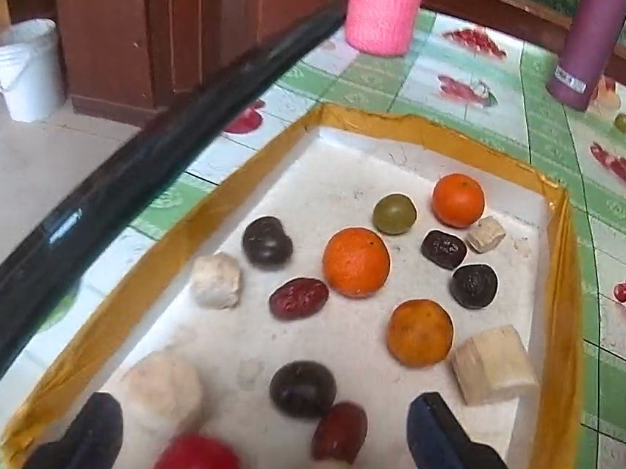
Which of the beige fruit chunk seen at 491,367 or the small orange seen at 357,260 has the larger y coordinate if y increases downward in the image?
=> the beige fruit chunk
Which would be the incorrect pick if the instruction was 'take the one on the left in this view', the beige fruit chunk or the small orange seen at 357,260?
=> the beige fruit chunk
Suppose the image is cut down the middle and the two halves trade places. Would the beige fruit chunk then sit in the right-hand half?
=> no
